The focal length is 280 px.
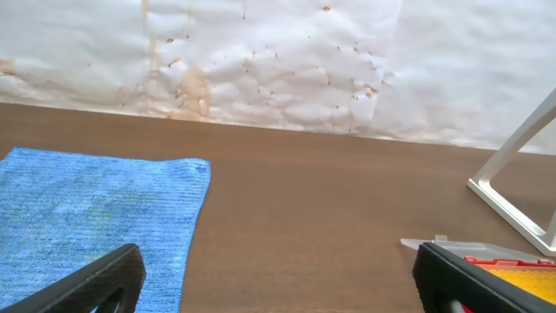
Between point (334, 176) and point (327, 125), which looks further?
point (327, 125)

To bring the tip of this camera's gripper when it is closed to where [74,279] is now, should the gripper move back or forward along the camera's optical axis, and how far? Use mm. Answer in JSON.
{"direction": "back", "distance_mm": 24}

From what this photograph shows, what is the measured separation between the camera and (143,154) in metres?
0.467

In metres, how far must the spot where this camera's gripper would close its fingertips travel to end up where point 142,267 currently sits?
0.048

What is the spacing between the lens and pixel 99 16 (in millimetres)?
515

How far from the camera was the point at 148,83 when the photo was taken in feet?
1.882

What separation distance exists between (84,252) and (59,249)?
0.025 metres

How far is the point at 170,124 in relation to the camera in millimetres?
575

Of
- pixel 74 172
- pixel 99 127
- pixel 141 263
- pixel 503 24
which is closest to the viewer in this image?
pixel 141 263

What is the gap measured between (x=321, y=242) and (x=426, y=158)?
37.2 centimetres

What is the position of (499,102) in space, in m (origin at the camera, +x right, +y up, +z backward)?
(0.517, 0.126, -0.636)

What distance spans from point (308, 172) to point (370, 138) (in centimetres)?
23.8

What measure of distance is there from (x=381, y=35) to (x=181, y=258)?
537 millimetres

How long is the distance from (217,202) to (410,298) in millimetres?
254

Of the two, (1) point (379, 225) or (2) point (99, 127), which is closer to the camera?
(1) point (379, 225)

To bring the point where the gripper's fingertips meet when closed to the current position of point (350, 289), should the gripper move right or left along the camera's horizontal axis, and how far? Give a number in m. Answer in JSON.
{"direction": "right", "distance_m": 0.082}

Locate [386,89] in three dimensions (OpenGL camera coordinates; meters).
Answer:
(0.246, 0.147, -0.605)

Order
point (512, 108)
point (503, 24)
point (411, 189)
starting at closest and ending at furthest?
1. point (411, 189)
2. point (503, 24)
3. point (512, 108)

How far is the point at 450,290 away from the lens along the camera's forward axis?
0.239 ft

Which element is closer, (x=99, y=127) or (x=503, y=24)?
(x=99, y=127)

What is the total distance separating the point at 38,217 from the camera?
31.8 centimetres

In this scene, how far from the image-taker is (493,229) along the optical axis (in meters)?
0.408

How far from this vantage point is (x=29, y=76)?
21.86 inches

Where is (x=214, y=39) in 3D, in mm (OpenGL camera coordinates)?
(-112, 229, -545)

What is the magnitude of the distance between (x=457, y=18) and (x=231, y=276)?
0.628m

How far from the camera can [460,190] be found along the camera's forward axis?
0.495 metres

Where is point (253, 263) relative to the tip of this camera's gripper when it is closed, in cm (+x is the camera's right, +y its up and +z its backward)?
(-2.0, -7.9, -20.8)
